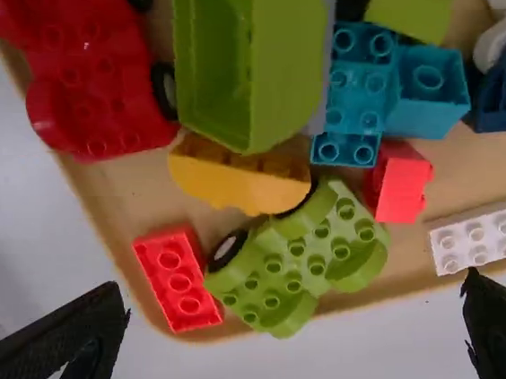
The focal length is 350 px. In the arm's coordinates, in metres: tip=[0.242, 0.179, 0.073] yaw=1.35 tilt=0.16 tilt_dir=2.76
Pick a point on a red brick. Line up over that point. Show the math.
Red brick: at (178, 279)
Spot straight below the gripper: (290, 201)
Offset right in the image ≈ -0.066 m
Offset up in the image ≈ -0.058 m
Image right, in the arm's axes = (cos(yaw), sin(yaw)) = (cos(1.35), sin(1.35)) = (0.219, 0.976)
Image up, in the arm's axes = (-sin(yaw), cos(yaw)) = (-0.976, 0.219)
Move = offset right × image right + offset up × image up = -0.066 × (0.219, 0.976) + (-0.058) × (-0.976, 0.219) = (0.042, -0.077) m
New position = tip + move = (0.242, 0.179) + (0.042, -0.077) = (0.284, 0.102) m
Length of the move = √(0.042² + (-0.077)²) = 0.088 m
Lined up to begin with (within 0.02 m)? 0.088 ≥ 0.02, so no
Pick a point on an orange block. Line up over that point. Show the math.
Orange block: at (236, 182)
Spot straight below the gripper: (290, 201)
Offset right in the image ≈ -0.025 m
Offset up in the image ≈ 0.010 m
Image right, in the arm's axes = (cos(yaw), sin(yaw)) = (cos(1.35), sin(1.35)) = (0.219, 0.976)
Image up, in the arm's axes = (-sin(yaw), cos(yaw)) = (-0.976, 0.219)
Move = offset right × image right + offset up × image up = -0.025 × (0.219, 0.976) + 0.010 × (-0.976, 0.219) = (-0.015, -0.022) m
New position = tip + move = (0.242, 0.179) + (-0.015, -0.022) = (0.227, 0.157) m
Length of the move = √((-0.015)² + (-0.022)²) = 0.027 m
Lined up to begin with (within 0.02 m)? 0.027 ≥ 0.02, so no
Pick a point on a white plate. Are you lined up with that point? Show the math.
White plate: at (504, 226)
Spot straight below the gripper: (290, 201)
Offset right in the image ≈ 0.120 m
Offset up in the image ≈ -0.027 m
Image right, in the arm's axes = (cos(yaw), sin(yaw)) = (cos(1.35), sin(1.35)) = (0.219, 0.976)
Image up, in the arm's axes = (-sin(yaw), cos(yaw)) = (-0.976, 0.219)
Move = offset right × image right + offset up × image up = 0.120 × (0.219, 0.976) + (-0.027) × (-0.976, 0.219) = (0.053, 0.111) m
New position = tip + move = (0.242, 0.179) + (0.053, 0.111) = (0.295, 0.290) m
Length of the move = √(0.053² + 0.111²) = 0.123 m
Lined up (within 0.02 m)? 0.123 ≥ 0.02, so no
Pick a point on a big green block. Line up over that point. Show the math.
Big green block: at (285, 52)
Spot straight below the gripper: (290, 201)
Offset right in the image ≈ -0.001 m
Offset up in the image ≈ 0.064 m
Image right, in the arm's axes = (cos(yaw), sin(yaw)) = (cos(1.35), sin(1.35)) = (0.219, 0.976)
Image up, in the arm's axes = (-sin(yaw), cos(yaw)) = (-0.976, 0.219)
Move = offset right × image right + offset up × image up = -0.001 × (0.219, 0.976) + 0.064 × (-0.976, 0.219) = (-0.063, 0.013) m
New position = tip + move = (0.242, 0.179) + (-0.063, 0.013) = (0.179, 0.192) m
Length of the move = √((-0.063)² + 0.013²) = 0.064 m
Lined up to begin with (within 0.02 m)? 0.064 ≥ 0.02, so no
